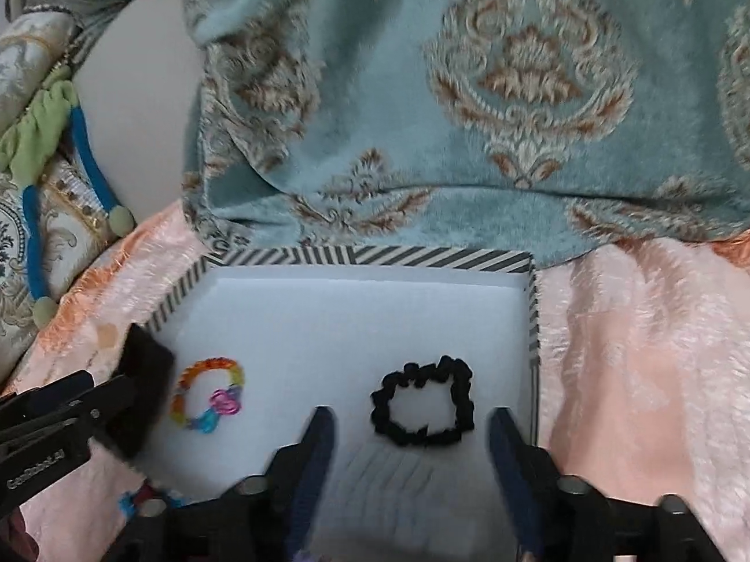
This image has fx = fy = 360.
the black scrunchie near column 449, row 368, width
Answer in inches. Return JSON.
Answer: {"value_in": 2.3}
